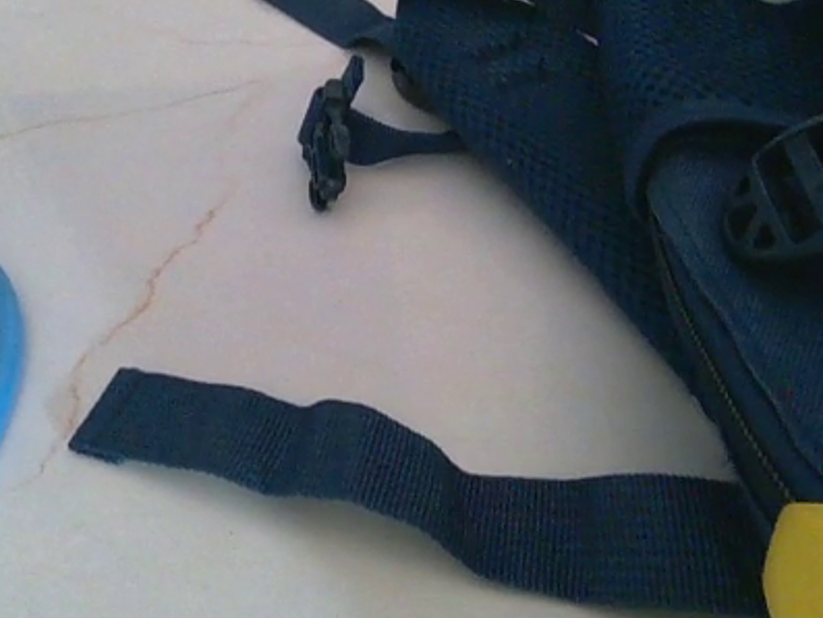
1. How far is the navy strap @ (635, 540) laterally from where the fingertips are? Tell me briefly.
Around 5.5 cm right.
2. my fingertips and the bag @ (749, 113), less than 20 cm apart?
Yep
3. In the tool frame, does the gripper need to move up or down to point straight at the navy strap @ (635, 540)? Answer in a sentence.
In the gripper frame, the vertical direction toward the navy strap @ (635, 540) is down.
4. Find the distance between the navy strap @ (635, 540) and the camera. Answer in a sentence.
The navy strap @ (635, 540) sits about 15.7 cm away.
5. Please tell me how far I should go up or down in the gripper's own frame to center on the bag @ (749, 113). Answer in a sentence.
In the tool frame, the vertical correction needed to align with the bag @ (749, 113) is 2.3 cm up.
